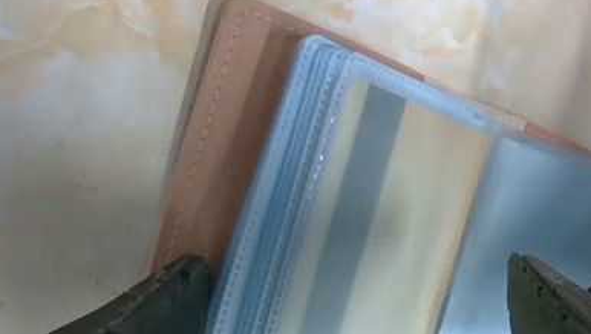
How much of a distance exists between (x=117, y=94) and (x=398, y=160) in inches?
2.64

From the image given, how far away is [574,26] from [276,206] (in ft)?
0.416

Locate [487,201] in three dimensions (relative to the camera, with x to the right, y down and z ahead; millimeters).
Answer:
(56, 10, 189)

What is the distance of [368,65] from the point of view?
0.154 meters

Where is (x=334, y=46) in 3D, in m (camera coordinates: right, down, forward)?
(0.009, -0.027, 0.151)

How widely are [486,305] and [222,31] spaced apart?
0.367ft

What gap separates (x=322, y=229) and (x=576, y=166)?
10.4 centimetres

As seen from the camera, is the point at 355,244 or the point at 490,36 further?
the point at 490,36

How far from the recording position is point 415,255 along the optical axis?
0.566 ft

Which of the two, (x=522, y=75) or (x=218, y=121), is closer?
(x=218, y=121)

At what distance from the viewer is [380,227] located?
0.536 ft

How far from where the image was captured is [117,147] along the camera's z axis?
5.72 inches

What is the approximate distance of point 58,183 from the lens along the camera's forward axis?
140 millimetres

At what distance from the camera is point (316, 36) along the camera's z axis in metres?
0.154

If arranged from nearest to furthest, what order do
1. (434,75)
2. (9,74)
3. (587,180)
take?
(9,74), (434,75), (587,180)

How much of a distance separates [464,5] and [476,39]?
0.011 m

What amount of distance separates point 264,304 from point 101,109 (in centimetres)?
5.5

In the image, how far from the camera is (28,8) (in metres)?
0.134

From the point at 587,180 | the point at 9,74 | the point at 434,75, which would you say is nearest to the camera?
the point at 9,74

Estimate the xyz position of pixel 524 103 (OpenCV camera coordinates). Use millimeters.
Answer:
(72, -20, 204)

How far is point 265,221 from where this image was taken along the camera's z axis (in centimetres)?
14.9

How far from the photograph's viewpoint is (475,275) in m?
0.189
